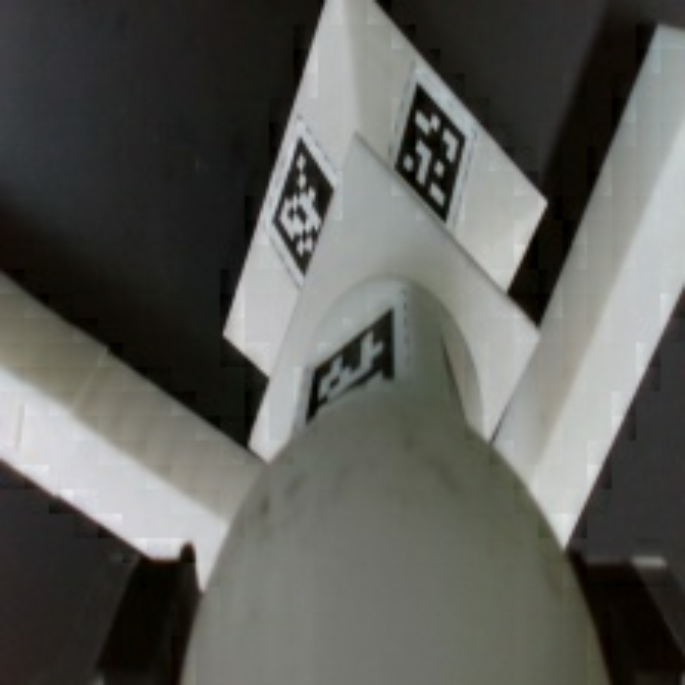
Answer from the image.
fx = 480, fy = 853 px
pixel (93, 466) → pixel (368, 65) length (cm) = 12.5
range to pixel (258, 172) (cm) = 17.9
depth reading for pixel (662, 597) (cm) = 8.5
